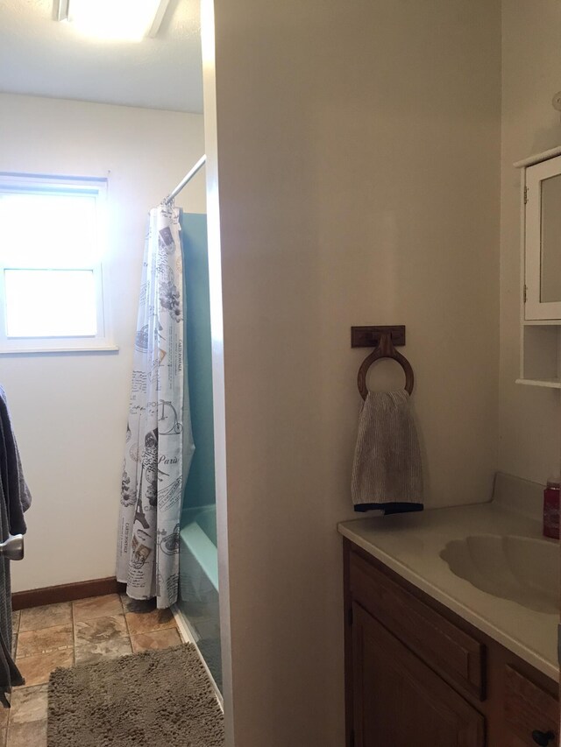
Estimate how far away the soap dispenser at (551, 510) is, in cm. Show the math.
Edges: (552, 481), (551, 539)
True span ≈ 14.7 cm
Span in the image = √((552 − 551)² + (539 − 481)²) = 58 px
Focal length ≈ 590 px
Distance = focal length × true span ÷ span in the image = 590 × 14.7 ÷ 58 = 149.5 cm
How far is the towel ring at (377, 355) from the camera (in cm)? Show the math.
Edges: (365, 327), (364, 401)
True span ≈ 20.4 cm
Span in the image = √((365 − 364)² + (401 − 327)²) = 74 px
Distance = focal length × true span ÷ span in the image = 590 × 20.4 ÷ 74 = 162.6 cm
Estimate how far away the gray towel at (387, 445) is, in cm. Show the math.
Edges: (387, 391), (387, 513)
True span ≈ 32.5 cm
Span in the image = 513 − 391 = 122 px
Distance = focal length × true span ÷ span in the image = 590 × 32.5 ÷ 122 = 157.2 cm
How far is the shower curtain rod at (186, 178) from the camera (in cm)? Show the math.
Edges: (206, 157), (165, 204)
True span ≈ 26.3 cm
Span in the image = √((206 − 165)² + (204 − 157)²) = 62 px
Distance = focal length × true span ÷ span in the image = 590 × 26.3 ÷ 62 = 250.3 cm
